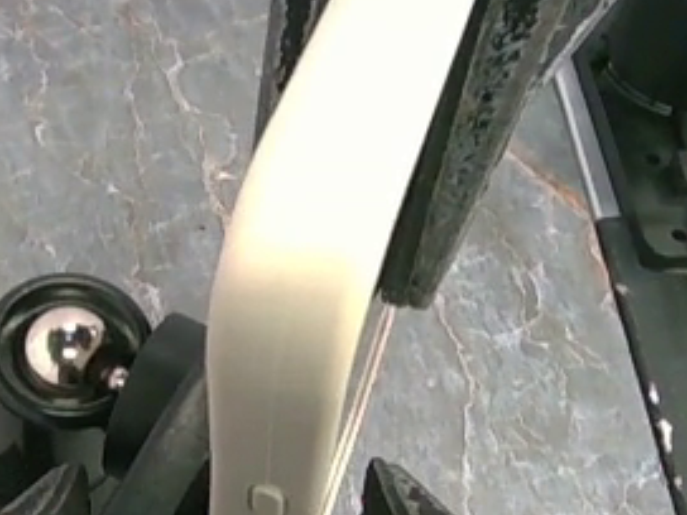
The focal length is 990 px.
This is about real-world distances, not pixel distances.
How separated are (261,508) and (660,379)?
0.307 metres

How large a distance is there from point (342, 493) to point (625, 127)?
0.209 meters

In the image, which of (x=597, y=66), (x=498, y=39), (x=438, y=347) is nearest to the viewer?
(x=498, y=39)

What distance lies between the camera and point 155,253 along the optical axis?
379 mm

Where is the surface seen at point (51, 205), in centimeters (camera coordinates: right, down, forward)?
(-11.5, -2.0, 38.5)

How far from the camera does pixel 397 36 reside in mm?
84

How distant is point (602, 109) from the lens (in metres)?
0.446

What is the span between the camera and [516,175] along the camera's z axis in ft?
1.410

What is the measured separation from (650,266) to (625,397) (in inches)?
2.43

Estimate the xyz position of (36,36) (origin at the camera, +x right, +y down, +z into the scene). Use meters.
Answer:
(-0.136, -0.098, 0.439)

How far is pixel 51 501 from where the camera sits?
0.120 m

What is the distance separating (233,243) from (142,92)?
1.209ft

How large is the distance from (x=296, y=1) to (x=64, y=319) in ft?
0.228

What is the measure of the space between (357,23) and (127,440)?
0.257 feet

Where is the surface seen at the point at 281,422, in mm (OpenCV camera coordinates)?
(-5, 14, 84)

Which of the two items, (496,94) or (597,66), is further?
(597,66)

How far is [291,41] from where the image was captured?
0.107 meters

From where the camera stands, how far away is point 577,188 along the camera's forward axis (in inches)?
16.96

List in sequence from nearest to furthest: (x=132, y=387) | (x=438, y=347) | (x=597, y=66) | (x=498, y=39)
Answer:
(x=498, y=39), (x=132, y=387), (x=438, y=347), (x=597, y=66)

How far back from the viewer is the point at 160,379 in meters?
0.141

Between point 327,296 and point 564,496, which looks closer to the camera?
point 327,296

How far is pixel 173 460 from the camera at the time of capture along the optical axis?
0.123 meters
